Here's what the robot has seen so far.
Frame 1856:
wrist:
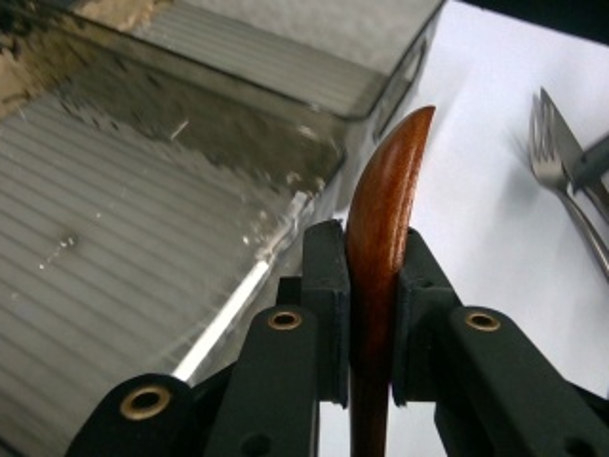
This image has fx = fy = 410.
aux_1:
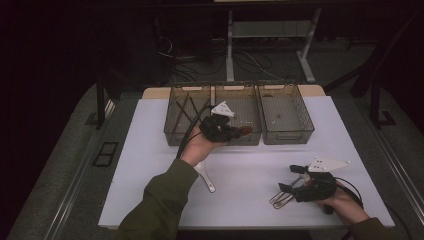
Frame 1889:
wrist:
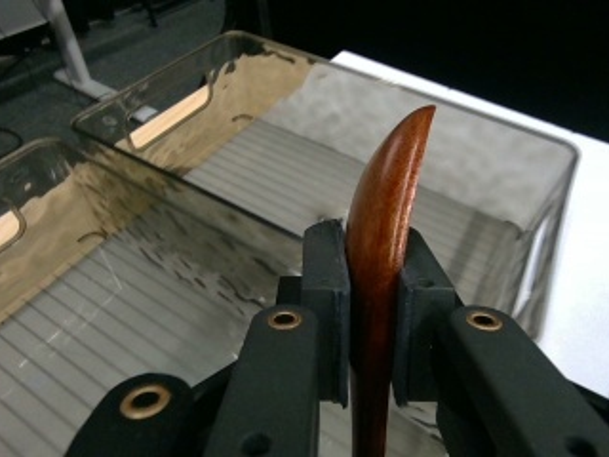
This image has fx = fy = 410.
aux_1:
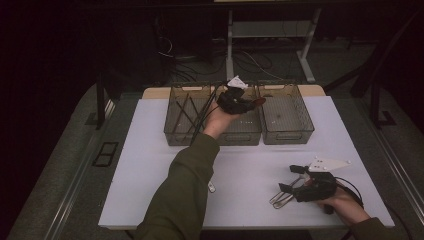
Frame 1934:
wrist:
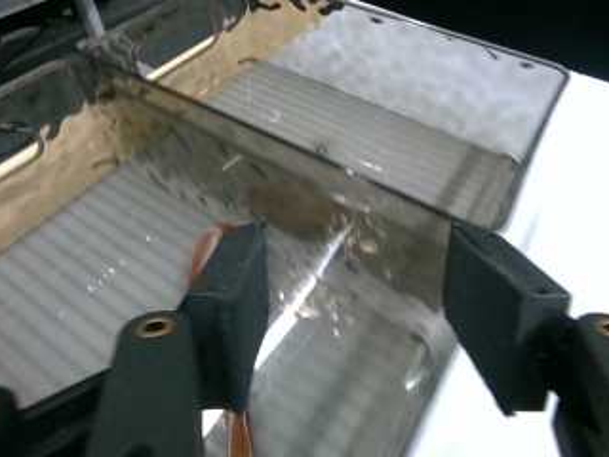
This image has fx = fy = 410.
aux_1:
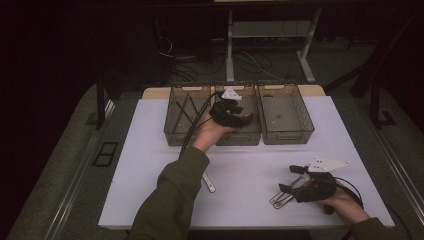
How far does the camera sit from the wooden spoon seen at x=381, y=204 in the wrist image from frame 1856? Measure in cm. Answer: Close to 8.2cm.
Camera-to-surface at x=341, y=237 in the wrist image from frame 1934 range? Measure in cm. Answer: The surface at x=341, y=237 in the wrist image from frame 1934 sits about 20.6cm away.
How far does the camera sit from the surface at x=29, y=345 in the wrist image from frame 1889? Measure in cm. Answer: 22.6cm or so.
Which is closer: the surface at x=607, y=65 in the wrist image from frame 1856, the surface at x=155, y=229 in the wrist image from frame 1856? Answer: The surface at x=155, y=229 in the wrist image from frame 1856, I think.
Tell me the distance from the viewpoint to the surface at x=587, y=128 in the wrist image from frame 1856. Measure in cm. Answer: 31.2cm or so.
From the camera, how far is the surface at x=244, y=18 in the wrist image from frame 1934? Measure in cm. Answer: I'd say 35.0cm.
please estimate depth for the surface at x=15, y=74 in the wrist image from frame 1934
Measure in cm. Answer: About 151.8cm.
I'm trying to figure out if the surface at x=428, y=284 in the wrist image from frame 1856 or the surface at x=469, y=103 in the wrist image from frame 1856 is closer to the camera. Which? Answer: I'd say the surface at x=428, y=284 in the wrist image from frame 1856.
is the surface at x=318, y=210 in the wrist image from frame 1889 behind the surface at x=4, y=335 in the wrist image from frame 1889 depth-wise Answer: yes
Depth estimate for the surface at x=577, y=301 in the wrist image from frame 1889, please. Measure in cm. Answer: 25.8cm or so.
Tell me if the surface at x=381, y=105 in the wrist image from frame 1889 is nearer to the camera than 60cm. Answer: yes
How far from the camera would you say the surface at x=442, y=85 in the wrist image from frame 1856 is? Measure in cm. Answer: Approximately 33.4cm.
